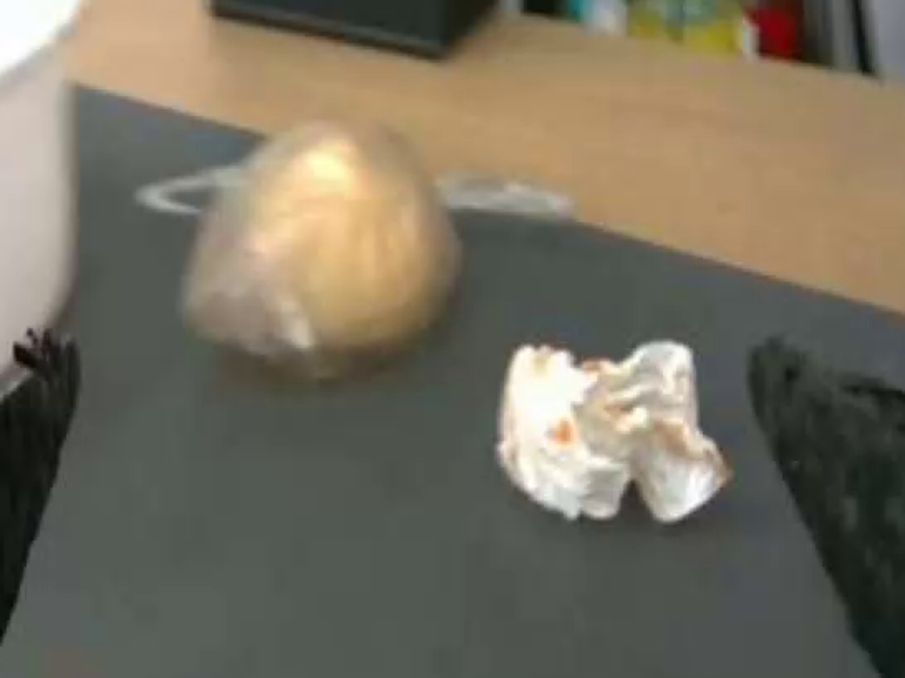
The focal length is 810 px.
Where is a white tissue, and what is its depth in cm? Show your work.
Position in the image: (590, 428)
Edge pixels: (499, 435), (698, 431)
Apparent size = sqrt((698 - 499)^2 + (435 - 431)^2) = 199 px
Actual size ≈ 6.3 cm
Distance = focal length * actual size / apparent size = 810 * 6.3 / 199 = 25.6 cm
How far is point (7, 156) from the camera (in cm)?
28.0
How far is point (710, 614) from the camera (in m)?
0.242
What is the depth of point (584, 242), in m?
0.387
